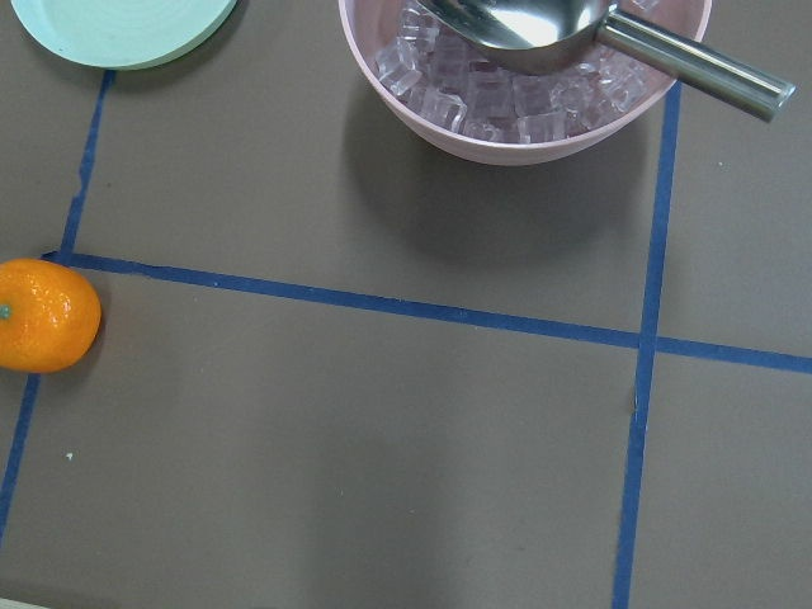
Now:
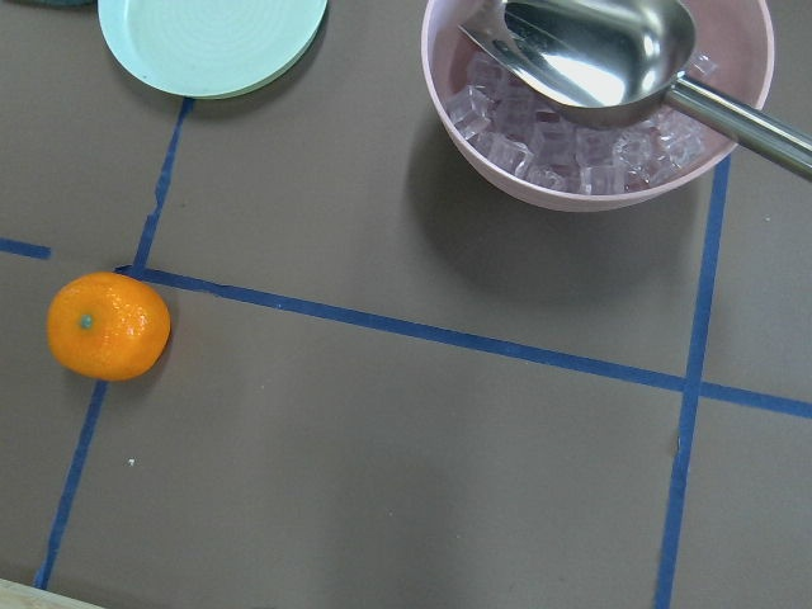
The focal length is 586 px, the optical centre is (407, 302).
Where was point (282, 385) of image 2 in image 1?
[223, 366]
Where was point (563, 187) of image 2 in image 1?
[501, 138]
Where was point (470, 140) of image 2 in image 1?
[400, 96]
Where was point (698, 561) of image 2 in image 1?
[660, 521]
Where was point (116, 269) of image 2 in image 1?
[42, 256]
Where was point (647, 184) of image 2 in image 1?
[588, 130]
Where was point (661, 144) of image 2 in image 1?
[602, 87]
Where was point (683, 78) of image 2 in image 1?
[615, 11]
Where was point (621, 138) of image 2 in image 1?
[559, 84]
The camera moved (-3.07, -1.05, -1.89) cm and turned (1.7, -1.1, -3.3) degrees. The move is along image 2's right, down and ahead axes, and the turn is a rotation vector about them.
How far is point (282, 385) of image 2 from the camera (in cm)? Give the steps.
In image 1: (223, 366)
Lens distortion: small
With the camera's turn undone = (223, 366) rotated by (-1.7, 1.1, 3.3) degrees = (231, 373)
Disparity in x = 231 - 282 = -51 px
Pixels from centre = 231 - 407 = -176 px
Depth = (focal length × move right - pixels from centre × move ahead) / disparity = (586 × (-3.07) - (-176) × (-1.89)) / (-51) = (-1799.02 - 332.64) / (-51) = -2131.66 / (-51) = 41.8 cm
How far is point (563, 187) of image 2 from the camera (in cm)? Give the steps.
In image 1: (501, 138)
Lens distortion: small
With the camera's turn undone = (501, 138) rotated by (-1.7, 1.1, 3.3) degrees = (521, 162)
Disparity in x = 521 - 563 = -42 px
Pixels from centre = 521 - 407 = 114 px
Depth = (focal length × move right - pixels from centre × move ahead) / disparity = (586 × (-3.07) - 114 × (-1.89)) / (-42) = (-1799.02 - (-215.46)) / (-42) = -1583.56 / (-42) = 37.7 cm
